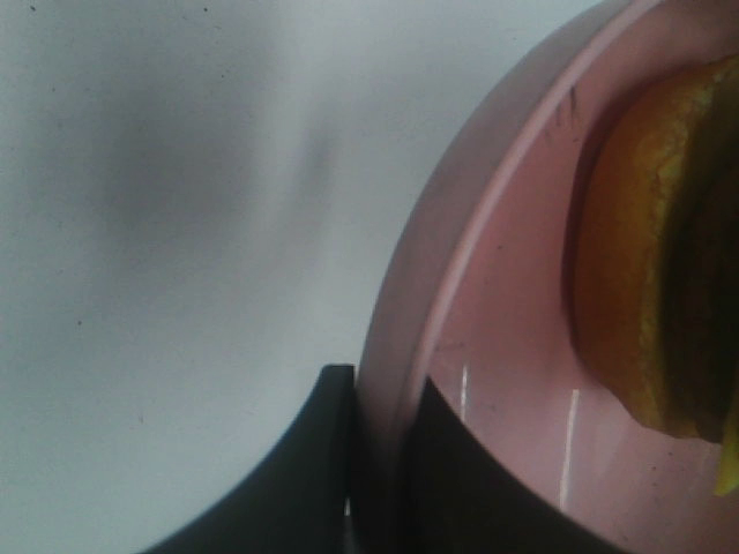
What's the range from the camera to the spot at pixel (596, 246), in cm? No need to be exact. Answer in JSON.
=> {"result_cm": 15}
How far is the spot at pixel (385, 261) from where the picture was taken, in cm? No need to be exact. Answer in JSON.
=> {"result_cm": 25}
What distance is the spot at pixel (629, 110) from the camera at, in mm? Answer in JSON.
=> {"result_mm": 148}
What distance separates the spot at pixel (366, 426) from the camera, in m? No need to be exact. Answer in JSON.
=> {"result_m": 0.10}
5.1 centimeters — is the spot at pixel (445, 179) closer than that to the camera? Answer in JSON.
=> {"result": false}
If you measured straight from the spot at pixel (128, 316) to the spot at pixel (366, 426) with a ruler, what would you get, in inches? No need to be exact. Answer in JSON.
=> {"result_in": 5}
